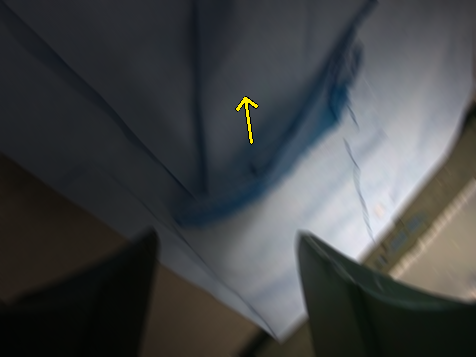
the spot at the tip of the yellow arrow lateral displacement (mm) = 8 to the right
